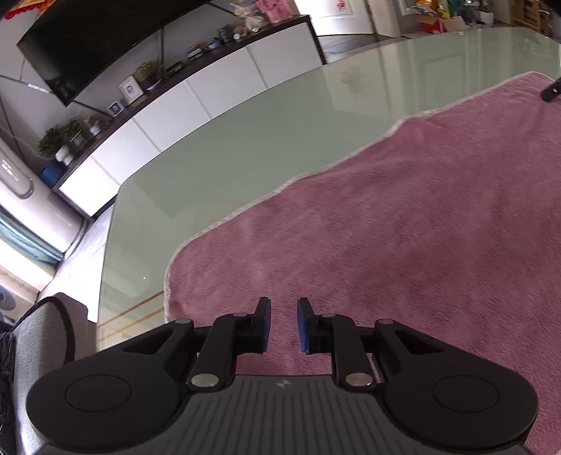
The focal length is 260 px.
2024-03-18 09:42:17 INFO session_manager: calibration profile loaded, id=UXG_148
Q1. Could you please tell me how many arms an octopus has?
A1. An octopus has eight arms.

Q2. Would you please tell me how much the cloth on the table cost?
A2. I can't tell its price from the photo.

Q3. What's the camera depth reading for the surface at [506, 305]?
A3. 13.1 cm

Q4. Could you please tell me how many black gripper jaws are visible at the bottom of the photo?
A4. Two jaws.

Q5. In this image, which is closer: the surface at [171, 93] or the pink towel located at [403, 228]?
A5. The pink towel located at [403, 228]

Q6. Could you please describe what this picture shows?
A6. A dusky pink cloth is spread over a pale, glossy table, with a black gripper in the foreground and a white cabinet, a dark screen and some plants in the background.

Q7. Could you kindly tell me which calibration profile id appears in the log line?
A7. The calibration profile id is UXG_148.

